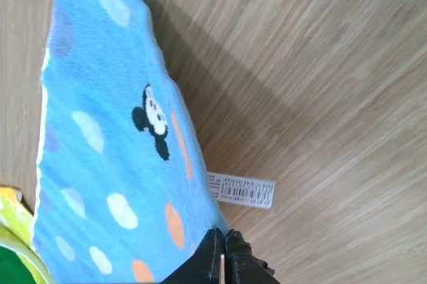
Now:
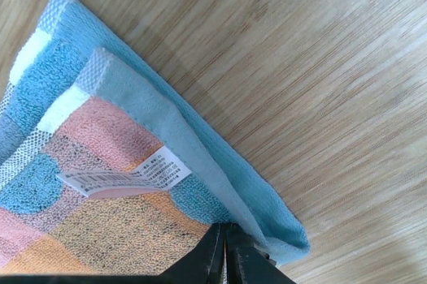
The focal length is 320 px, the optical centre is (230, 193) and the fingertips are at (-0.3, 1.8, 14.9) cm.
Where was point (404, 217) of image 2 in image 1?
[371, 132]
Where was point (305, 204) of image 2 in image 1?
[297, 127]
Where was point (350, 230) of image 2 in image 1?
[334, 147]
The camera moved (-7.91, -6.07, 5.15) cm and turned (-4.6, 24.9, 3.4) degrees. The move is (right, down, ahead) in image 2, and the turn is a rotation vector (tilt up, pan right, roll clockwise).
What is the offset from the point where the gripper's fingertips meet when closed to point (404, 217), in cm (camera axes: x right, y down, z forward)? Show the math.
Match in image 1: (371, 132)
Lens distortion: small
With the camera's turn undone = (371, 132) rotated by (4.6, -24.9, -3.4) degrees = (221, 107)
Disparity in x = 221 − 404 = -183 px
Pixels from centre = 221 − 230 = -9 px
Depth = (focal length × move right − pixels from centre × move ahead) ÷ disparity = (320 × (-7.91) − (-9) × 5.15) ÷ (-183) = (-2531.2 − (-46.35)) ÷ (-183) = -2484.85 ÷ (-183) = 13.6 cm
Right of the camera = (x − centre x) × depth ÷ focal length = (404 − 230) × 13.6 ÷ 320 = 7.4 cm
Down from the camera = (y − centre y) × depth ÷ focal length = (217 − 193) × 13.6 ÷ 320 = 1.0 cm
Offset = (right, down, depth) − fingertips = (7.4, 1.0, 13.6) − (-0.3, 1.8, 14.9) = (7.7, -0.8, -1.3) cm
Would closing now pinch that exact spot? no
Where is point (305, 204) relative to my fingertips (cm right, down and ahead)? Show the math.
Match in image 1: (297, 127)
Lens distortion: small
With the camera's turn undone = (297, 127) rotated by (4.6, -24.9, -3.4) degrees = (151, 99)
Disparity in x = 151 − 305 = -154 px
Pixels from centre = 151 − 230 = -79 px
Depth = (focal length × move right − pixels from centre × move ahead) ÷ disparity = (320 × (-7.91) − (-79) × 5.15) ÷ (-154) = (-2531.2 − (-406.85)) ÷ (-154) = -2124.35 ÷ (-154) = 13.8 cm
Right of the camera = (x − centre x) × depth ÷ focal length = (305 − 230) × 13.8 ÷ 320 = 3.2 cm
Down from the camera = (y − centre y) × depth ÷ focal length = (204 − 193) × 13.8 ÷ 320 = 0.5 cm
Offset = (right, down, depth) − fingertips = (3.2, 0.5, 13.8) − (-0.3, 1.8, 14.9) = (3.5, -1.3, -1.1) cm
Would closing now pinch that exact spot? maybe
